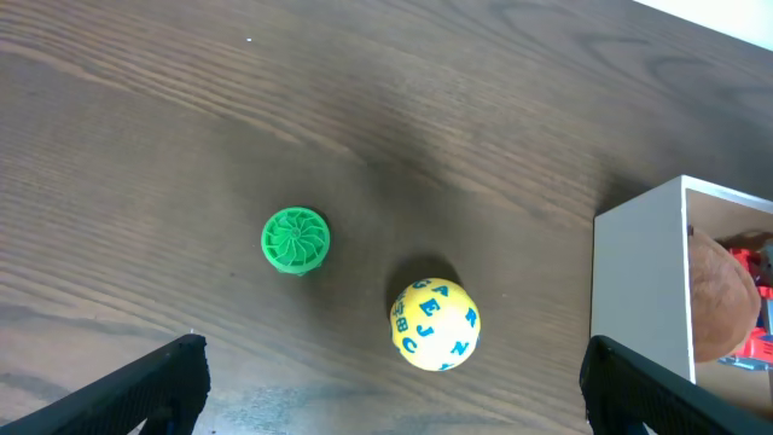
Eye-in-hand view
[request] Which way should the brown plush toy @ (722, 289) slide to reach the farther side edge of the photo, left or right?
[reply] Left
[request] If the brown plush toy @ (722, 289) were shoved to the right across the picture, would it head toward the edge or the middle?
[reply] The edge
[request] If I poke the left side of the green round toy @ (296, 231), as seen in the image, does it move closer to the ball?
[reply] Yes
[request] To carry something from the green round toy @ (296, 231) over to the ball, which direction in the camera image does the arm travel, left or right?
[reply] Right
